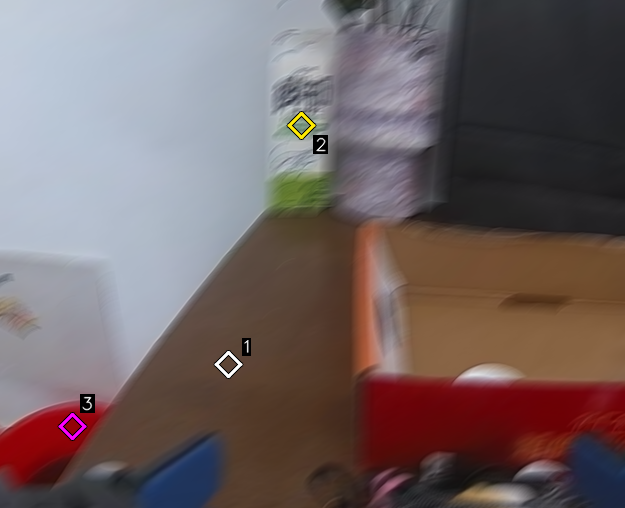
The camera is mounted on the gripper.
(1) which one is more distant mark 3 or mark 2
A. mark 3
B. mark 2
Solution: A. mark 3
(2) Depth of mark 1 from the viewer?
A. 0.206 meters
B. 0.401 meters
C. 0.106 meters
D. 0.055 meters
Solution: B. 0.401 meters
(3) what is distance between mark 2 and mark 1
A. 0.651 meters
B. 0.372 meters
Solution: B. 0.372 meters
